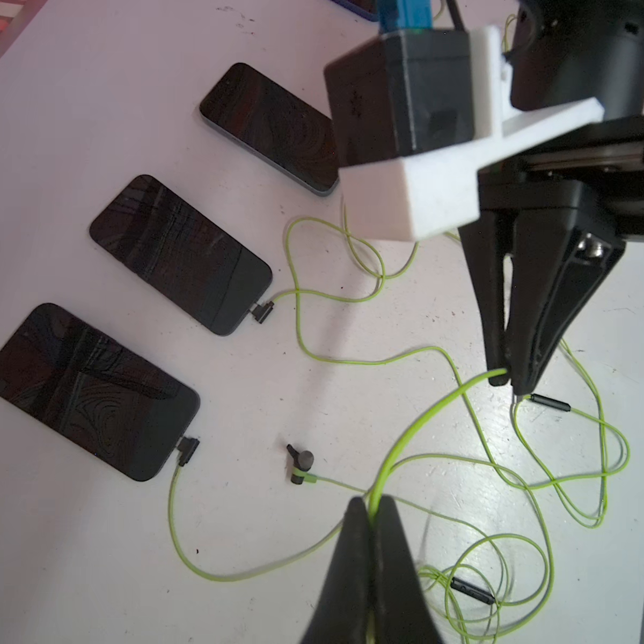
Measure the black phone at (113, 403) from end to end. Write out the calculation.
Real size ≈ 15.0 cm
Edges: (9, 339), (176, 442)
Size in pixels = √((176 − 9)² + (442 − 339)²) = 196 px
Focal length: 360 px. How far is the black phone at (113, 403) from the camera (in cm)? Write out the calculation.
Depth = focal length × real size / size in pixels = 360 × 15.0 / 196 = 27.6 cm
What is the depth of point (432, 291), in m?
0.336
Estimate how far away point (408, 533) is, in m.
0.285
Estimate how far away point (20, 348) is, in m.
0.277
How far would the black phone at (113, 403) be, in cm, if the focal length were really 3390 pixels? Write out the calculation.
Depth = focal length × real size / size in pixels = 3390 × 15.0 / 196 = 259.4 cm
